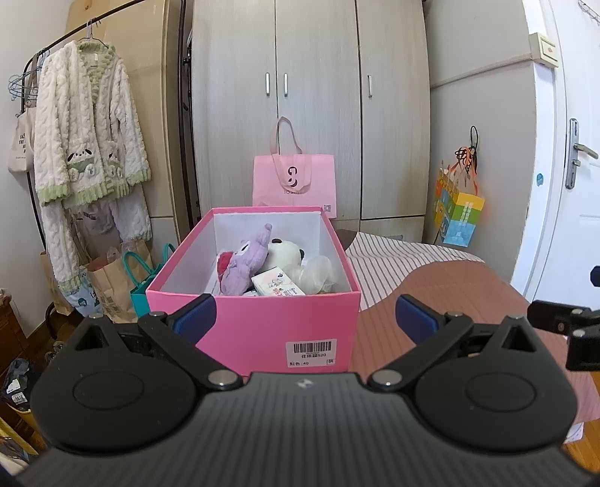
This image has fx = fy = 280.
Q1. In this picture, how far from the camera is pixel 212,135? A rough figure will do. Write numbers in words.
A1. one hundred six centimetres

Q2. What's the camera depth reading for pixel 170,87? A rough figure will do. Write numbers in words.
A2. one hundred nine centimetres

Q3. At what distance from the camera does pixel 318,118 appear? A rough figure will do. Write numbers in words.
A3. one hundred eight centimetres

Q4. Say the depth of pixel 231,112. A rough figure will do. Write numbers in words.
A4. one hundred three centimetres

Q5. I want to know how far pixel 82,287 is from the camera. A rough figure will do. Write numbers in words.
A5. ninety-seven centimetres

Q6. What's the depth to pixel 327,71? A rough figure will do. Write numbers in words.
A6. one hundred two centimetres

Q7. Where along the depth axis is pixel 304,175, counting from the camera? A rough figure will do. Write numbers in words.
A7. one hundred five centimetres

